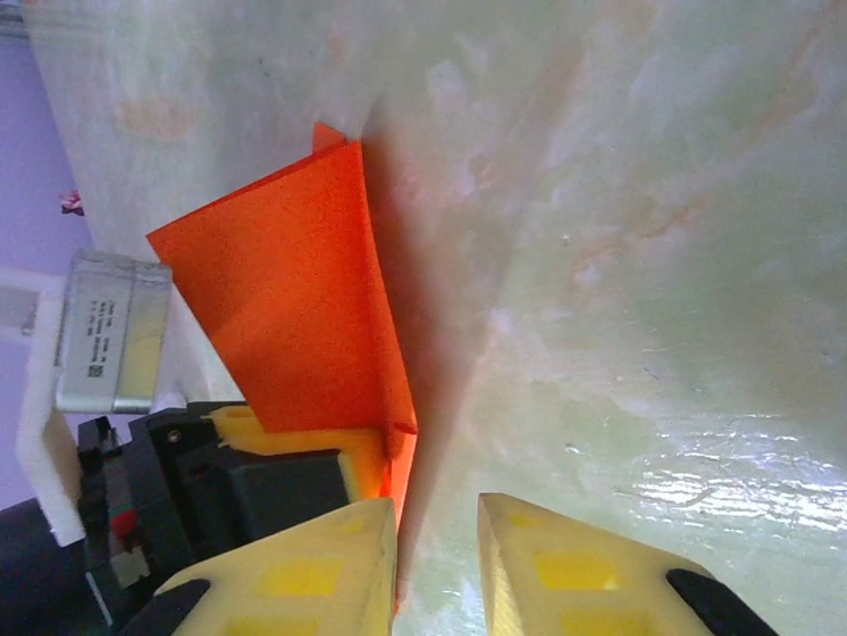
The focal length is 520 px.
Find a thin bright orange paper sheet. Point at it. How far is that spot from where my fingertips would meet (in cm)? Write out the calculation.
Where the fingertips would meet: pixel (436, 520), depth ≈ 9.3 cm
Thin bright orange paper sheet: pixel (274, 264), depth ≈ 16.4 cm
Ahead = object depth − fingertip depth = 16.4 − 9.3 = 7.1 cm
Right of the fingertips ≈ -5.0 cm
Down from the fingertips ≈ -5.4 cm
Distance = √(ahead² + right² + down²) = √(7.1² + (-5.0)² + (-5.4)²) = 10.2 cm
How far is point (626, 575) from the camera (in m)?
0.064
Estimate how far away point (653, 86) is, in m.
0.101
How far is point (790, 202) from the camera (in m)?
0.089
